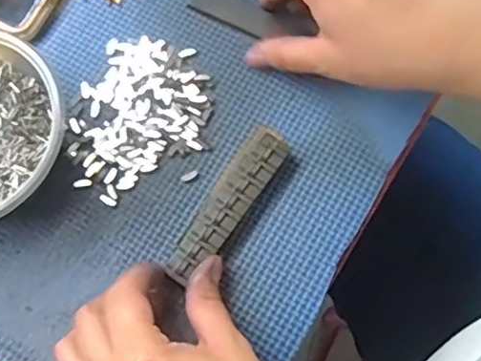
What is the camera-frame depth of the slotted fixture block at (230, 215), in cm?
34.2
